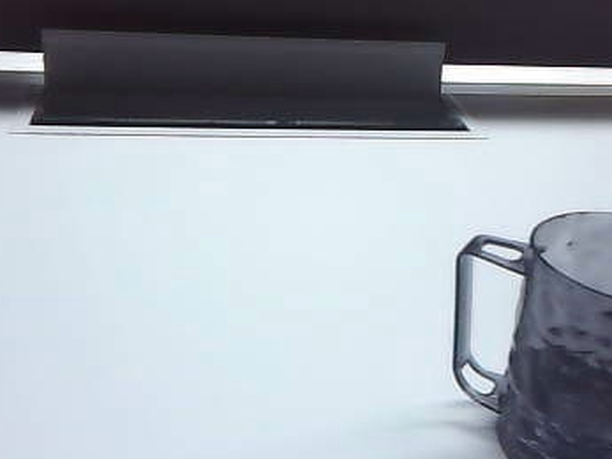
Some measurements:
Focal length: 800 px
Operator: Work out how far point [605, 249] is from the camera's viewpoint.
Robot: roughly 0.343 metres
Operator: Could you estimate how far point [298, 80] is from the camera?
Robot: roughly 0.741 metres
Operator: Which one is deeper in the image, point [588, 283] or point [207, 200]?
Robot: point [207, 200]
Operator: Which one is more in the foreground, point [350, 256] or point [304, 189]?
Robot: point [350, 256]
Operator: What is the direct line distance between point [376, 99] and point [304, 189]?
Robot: roughly 0.217 metres
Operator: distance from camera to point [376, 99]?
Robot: roughly 0.756 metres
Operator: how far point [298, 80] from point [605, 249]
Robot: roughly 0.445 metres
